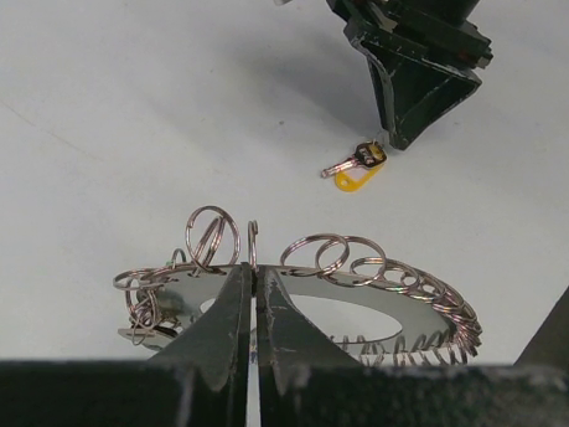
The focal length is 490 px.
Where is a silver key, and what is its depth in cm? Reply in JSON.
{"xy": [370, 154], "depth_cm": 40.1}
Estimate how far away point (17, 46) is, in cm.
48.6
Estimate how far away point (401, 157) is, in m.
0.401
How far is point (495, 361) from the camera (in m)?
0.330
